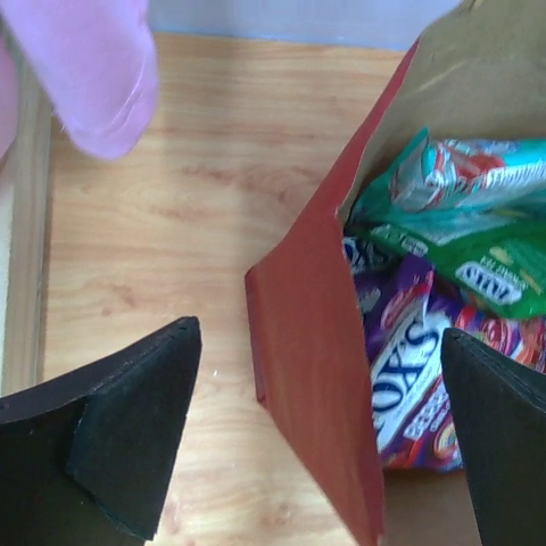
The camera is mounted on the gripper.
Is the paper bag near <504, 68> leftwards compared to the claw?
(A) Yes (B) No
B
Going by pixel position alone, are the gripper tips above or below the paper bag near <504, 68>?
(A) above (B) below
B
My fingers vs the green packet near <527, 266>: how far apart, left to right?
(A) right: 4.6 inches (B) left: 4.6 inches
A
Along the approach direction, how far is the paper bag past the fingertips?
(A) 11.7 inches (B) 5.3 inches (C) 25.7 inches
B
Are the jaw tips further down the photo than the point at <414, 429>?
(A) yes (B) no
B
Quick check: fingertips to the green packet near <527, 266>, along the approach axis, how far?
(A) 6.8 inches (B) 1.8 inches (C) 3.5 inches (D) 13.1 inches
C
